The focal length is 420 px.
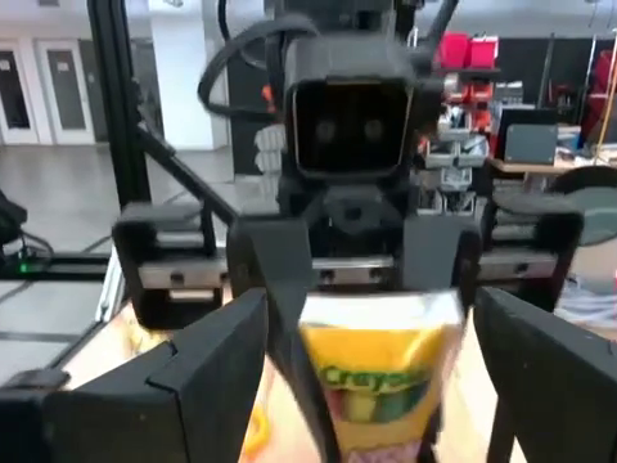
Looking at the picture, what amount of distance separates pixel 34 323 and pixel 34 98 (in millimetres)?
3537

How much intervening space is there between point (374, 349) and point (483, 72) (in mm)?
2264

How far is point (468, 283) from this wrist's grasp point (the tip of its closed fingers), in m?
0.064

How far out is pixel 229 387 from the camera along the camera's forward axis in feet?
0.259

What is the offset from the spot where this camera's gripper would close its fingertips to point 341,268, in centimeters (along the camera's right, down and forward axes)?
(-0.3, -0.4, 5.8)

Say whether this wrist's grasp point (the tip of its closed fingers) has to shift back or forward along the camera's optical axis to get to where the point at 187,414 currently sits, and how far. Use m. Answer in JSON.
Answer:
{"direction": "back", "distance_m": 0.046}

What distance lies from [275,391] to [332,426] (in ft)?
1.073

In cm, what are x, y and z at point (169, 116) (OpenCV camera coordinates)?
(-151.1, -125.0, 460.1)

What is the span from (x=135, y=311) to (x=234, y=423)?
11.6cm

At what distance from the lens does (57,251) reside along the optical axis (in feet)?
2.386

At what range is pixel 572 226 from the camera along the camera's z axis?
15.8 cm

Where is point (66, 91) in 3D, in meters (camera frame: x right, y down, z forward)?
(-2.666, -1.536, 4.698)

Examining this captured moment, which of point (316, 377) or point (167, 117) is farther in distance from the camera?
point (167, 117)

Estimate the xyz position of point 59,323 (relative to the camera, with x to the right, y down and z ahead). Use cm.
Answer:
(-127.4, 47.2, 218.4)

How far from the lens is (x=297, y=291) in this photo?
0.142 metres

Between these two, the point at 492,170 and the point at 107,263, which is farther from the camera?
the point at 492,170

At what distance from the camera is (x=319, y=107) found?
6.21 inches

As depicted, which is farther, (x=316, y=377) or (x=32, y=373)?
(x=32, y=373)

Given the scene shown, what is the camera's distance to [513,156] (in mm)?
2053

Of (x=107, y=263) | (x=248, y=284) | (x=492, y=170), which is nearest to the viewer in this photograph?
(x=248, y=284)

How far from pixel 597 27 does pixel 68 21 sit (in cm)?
537.4

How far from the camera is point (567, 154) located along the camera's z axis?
2.190 metres

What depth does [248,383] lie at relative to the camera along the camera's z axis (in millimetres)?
90

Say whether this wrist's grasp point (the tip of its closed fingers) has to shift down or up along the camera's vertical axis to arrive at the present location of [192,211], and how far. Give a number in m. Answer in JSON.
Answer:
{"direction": "up", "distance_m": 0.027}

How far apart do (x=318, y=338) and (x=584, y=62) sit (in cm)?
494.4

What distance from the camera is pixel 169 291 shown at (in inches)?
7.40

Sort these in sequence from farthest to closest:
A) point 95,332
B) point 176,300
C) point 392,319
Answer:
1. point 95,332
2. point 176,300
3. point 392,319
